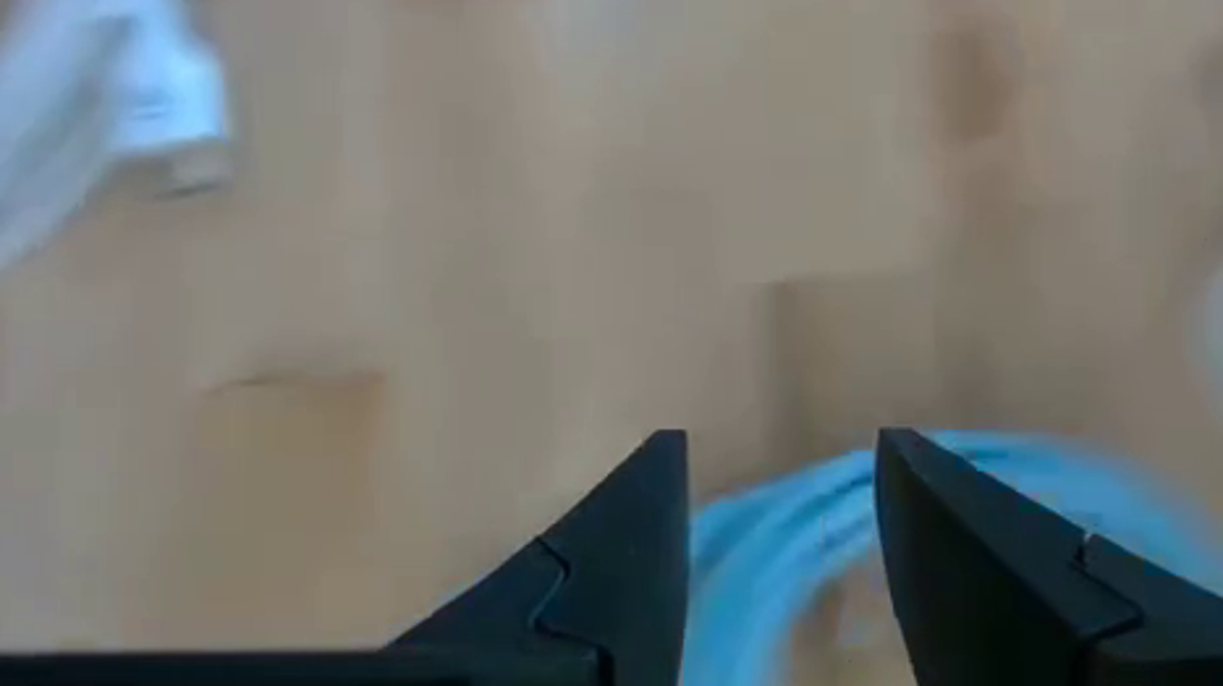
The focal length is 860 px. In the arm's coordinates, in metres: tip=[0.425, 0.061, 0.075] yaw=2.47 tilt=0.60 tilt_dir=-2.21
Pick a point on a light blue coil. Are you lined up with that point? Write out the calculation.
Light blue coil: at (789, 559)
Where the gripper would land if lowered straight down: (778, 500)
Gap right in the image ≈ 0.002 m
Gap up in the image ≈ -0.011 m
Image right, in the arm's axes = (cos(yaw), sin(yaw)) = (cos(2.47), sin(2.47)) = (-0.783, 0.622)
Image up, in the arm's axes = (-sin(yaw), cos(yaw)) = (-0.622, -0.783)
Move = gap right × image right + gap up × image up = 0.002 × (-0.783, 0.622) + (-0.011) × (-0.622, -0.783) = (0.005, 0.010) m
Goal = tip + move = (0.425, 0.061) + (0.005, 0.010) = (0.430, 0.071) m
Length of the move = √(0.005² + 0.010²) = 0.011 m
Lined up (within 0.02 m)? 0.011 < 0.02, so yes
